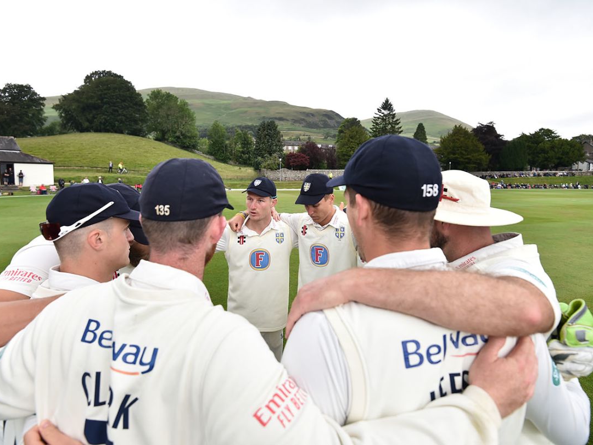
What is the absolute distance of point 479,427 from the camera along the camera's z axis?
149 centimetres

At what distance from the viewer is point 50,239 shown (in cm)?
253

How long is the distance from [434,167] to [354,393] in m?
1.08

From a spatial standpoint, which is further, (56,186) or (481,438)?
(56,186)

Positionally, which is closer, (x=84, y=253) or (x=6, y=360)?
(x=6, y=360)

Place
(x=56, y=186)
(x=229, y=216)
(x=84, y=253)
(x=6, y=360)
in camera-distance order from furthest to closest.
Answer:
(x=56, y=186)
(x=229, y=216)
(x=84, y=253)
(x=6, y=360)

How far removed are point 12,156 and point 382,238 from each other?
68350 millimetres

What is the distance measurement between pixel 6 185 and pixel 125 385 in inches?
2509

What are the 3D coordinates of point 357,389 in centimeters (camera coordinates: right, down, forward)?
(24, 66, 152)

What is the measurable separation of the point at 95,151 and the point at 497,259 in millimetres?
86538

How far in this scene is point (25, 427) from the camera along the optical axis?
1.99 m

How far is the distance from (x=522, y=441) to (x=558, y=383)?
0.41 metres

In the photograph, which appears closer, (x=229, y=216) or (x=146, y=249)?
(x=146, y=249)

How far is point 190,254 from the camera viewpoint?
191cm

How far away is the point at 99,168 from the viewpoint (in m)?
66.4

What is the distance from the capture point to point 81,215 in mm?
2592

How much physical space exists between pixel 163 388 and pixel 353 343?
80 centimetres

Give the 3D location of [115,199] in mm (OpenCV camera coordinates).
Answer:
(-1302, -168, 2727)

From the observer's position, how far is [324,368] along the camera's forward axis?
153cm

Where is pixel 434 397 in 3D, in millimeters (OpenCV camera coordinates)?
(579, 736, 1612)

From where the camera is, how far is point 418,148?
1.83m

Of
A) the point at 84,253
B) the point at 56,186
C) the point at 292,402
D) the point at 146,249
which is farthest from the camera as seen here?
the point at 56,186

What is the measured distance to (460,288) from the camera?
1.63 meters
